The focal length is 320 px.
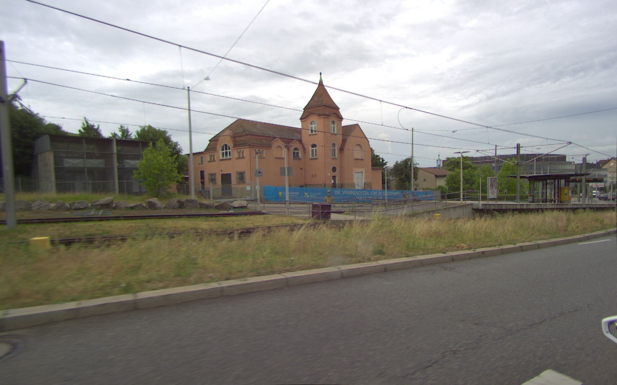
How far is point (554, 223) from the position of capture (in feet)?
43.1

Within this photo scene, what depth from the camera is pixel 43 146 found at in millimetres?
36271

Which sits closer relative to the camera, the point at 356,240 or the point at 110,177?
the point at 356,240

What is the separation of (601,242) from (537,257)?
492 cm

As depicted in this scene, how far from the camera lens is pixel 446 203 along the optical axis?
22.5 m

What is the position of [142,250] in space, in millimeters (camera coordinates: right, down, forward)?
(-3224, 1027, 6057)

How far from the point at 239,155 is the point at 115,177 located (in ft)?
51.8

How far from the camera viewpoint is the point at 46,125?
145 feet

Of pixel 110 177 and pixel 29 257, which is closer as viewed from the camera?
pixel 29 257

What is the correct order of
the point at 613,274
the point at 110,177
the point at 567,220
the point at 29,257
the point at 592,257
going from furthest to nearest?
the point at 110,177 → the point at 567,220 → the point at 592,257 → the point at 613,274 → the point at 29,257

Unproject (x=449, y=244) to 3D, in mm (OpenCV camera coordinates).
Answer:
(3907, 1344, 8946)

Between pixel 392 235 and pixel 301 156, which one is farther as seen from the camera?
pixel 301 156

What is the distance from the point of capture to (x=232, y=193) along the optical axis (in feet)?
152

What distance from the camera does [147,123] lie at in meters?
55.0

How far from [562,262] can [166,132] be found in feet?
192

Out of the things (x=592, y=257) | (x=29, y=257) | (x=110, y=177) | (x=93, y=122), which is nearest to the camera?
(x=29, y=257)

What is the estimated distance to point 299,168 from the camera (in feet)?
170

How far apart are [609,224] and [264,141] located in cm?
3807

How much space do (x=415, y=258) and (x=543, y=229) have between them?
870cm

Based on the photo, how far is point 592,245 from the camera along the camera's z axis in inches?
407

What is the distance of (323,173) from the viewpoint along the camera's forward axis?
50.2 m

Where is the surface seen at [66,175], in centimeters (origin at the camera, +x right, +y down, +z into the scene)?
(-2931, -230, 3787)

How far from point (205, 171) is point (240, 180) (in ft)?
29.2
